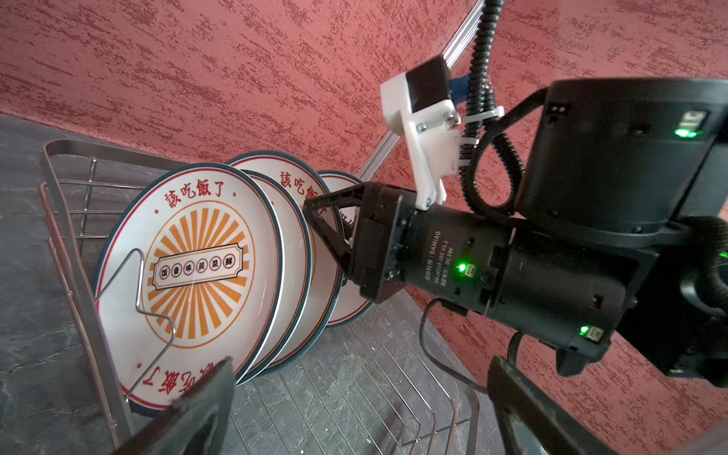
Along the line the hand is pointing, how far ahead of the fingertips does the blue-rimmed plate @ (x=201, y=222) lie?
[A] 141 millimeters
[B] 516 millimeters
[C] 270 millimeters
[A]
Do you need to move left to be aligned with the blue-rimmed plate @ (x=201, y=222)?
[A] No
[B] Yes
[B]
